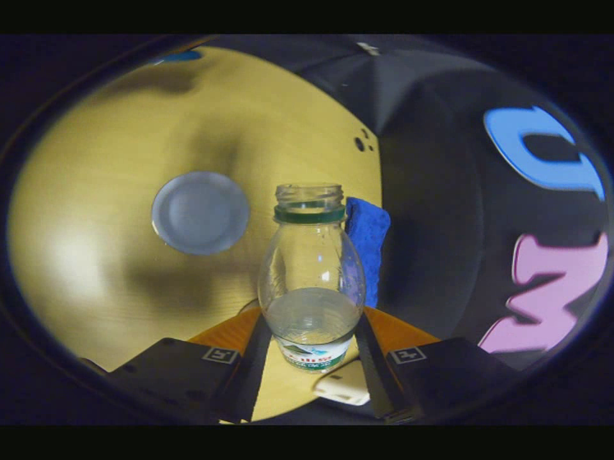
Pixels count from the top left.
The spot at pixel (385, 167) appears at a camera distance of 52.9 centimeters.
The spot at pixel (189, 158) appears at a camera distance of 15.8 centimeters.
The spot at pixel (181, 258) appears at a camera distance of 14.9 centimeters.
